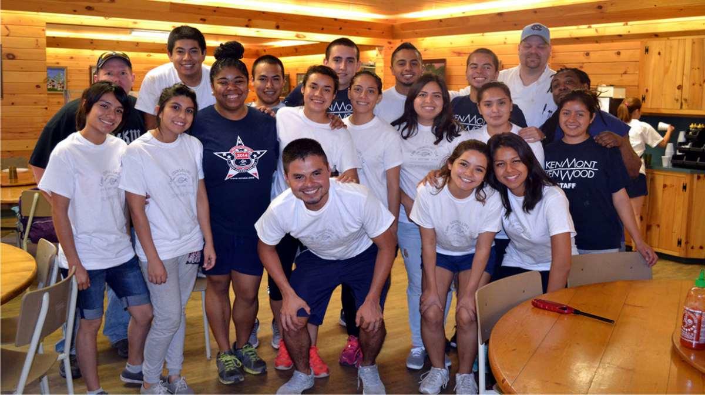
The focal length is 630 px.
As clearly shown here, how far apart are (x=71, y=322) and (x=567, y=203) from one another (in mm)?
2206

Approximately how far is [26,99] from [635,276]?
20.2 feet

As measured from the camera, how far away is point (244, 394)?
10.7ft

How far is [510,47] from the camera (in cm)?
813

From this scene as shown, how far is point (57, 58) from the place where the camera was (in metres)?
10.4

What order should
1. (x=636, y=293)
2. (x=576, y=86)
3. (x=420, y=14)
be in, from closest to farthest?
(x=636, y=293), (x=576, y=86), (x=420, y=14)

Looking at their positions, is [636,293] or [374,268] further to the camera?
[374,268]

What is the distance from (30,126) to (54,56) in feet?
13.9

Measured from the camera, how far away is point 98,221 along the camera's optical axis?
2.86m

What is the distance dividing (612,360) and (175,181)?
2001 millimetres

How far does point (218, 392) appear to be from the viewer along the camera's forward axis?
3270mm

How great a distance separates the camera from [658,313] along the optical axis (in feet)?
7.40

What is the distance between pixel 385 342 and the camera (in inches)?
156

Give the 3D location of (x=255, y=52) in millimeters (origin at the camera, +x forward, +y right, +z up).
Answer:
(12195, -1868, 2794)

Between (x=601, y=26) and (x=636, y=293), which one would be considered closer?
(x=636, y=293)

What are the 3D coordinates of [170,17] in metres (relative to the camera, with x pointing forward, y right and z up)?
(6.99, -2.00, 1.98)

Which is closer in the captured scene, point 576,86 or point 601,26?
point 576,86

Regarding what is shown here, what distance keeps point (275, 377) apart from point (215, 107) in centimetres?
148

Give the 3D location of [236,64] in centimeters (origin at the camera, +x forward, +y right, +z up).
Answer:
(313, -57, 66)

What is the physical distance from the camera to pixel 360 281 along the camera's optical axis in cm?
316

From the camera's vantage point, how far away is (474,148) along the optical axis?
9.75 ft

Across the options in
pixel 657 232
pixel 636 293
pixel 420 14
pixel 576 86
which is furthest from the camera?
pixel 420 14

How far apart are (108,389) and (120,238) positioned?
892mm
